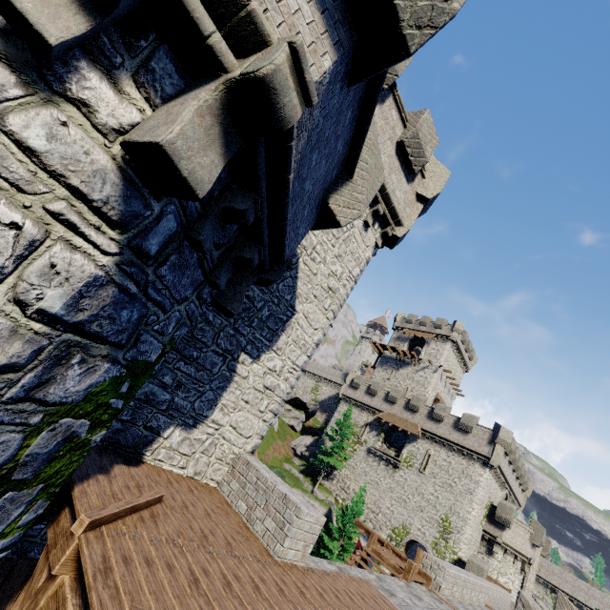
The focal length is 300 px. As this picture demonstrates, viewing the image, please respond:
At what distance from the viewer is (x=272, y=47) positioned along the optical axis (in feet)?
7.76

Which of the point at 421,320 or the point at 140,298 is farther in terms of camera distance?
the point at 421,320

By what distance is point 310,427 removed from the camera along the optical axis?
56.0 metres

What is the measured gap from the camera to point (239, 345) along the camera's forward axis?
7785mm

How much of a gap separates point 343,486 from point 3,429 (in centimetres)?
4038

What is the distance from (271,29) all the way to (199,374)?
253 inches

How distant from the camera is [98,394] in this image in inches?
133

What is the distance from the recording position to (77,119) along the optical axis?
6.84ft

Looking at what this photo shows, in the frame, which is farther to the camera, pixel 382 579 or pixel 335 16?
pixel 382 579

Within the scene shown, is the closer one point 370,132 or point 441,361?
point 370,132

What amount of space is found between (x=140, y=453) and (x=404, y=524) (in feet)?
113

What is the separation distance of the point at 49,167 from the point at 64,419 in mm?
2443

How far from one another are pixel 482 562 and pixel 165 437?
32.3m

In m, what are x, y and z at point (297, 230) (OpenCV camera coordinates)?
(-0.12, -1.28, 5.21)

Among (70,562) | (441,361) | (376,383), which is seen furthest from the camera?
(441,361)

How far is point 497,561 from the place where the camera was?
2962cm

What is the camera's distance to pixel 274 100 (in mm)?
2383

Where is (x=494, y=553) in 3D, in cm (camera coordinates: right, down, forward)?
(1858, 2438, 2995)

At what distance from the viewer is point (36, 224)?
6.60 feet

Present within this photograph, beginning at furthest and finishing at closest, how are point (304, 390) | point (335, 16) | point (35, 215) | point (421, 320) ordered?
point (304, 390) → point (421, 320) → point (335, 16) → point (35, 215)

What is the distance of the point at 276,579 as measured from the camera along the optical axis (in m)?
5.21

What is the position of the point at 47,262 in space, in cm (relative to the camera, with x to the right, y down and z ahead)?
(-180, -30, 213)

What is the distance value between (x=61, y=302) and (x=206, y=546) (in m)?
4.59
